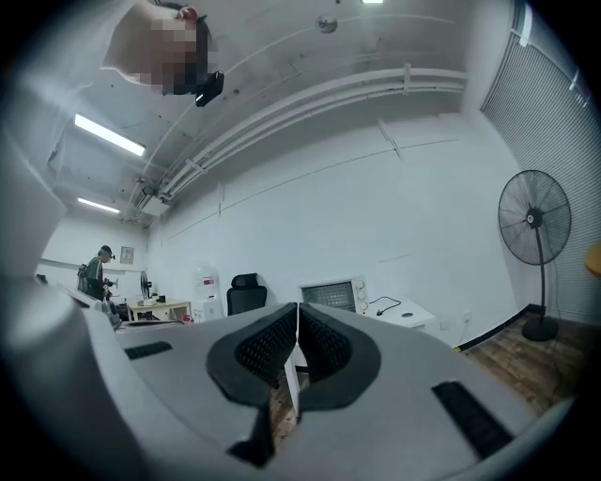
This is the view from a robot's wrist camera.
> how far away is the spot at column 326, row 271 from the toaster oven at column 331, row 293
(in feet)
0.9
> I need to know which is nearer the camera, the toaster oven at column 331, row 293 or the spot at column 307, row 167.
toaster oven at column 331, row 293
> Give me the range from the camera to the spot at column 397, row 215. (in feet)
3.6
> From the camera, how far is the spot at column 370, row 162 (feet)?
4.1
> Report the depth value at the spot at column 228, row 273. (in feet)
5.6
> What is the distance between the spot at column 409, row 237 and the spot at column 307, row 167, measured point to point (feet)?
4.2
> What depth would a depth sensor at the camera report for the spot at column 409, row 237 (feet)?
3.3
